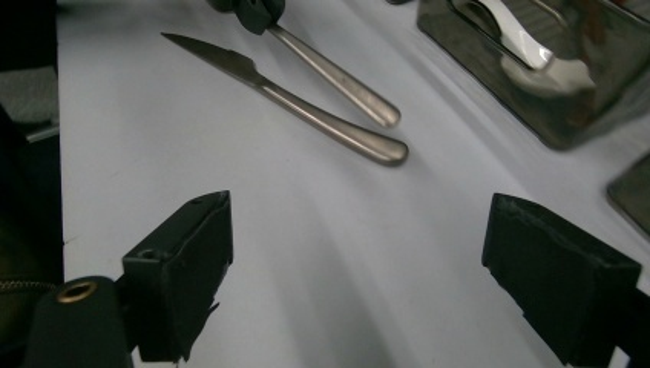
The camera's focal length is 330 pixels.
The estimated depth of the spot at pixel (x=207, y=28) from the camera is 28.1 cm.
Looking at the spot at pixel (x=207, y=327) and the held handle at (x=338, y=82), the camera sits closer to the spot at pixel (x=207, y=327).
The distance from the camera to the knife at (x=292, y=98) is 22.0 cm.
The difference in camera distance, the spot at pixel (x=540, y=152) minus the spot at pixel (x=531, y=249), is 11.0 cm.
The front-to-back separation from the spot at pixel (x=374, y=312) back to the spot at pixel (x=399, y=103) is 6.7 cm.
